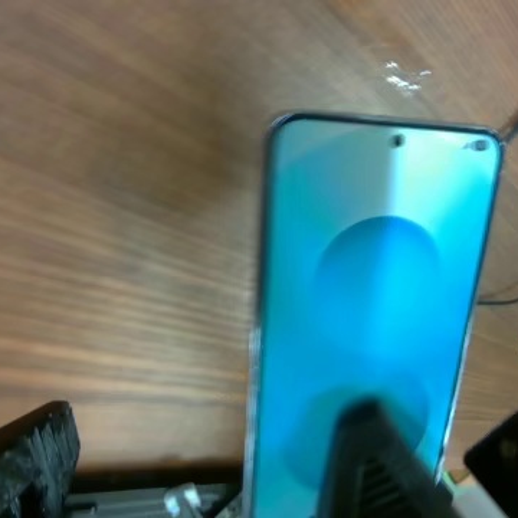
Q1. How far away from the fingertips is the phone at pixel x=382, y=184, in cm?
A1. 6.2 cm

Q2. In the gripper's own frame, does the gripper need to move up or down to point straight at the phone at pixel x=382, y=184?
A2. up

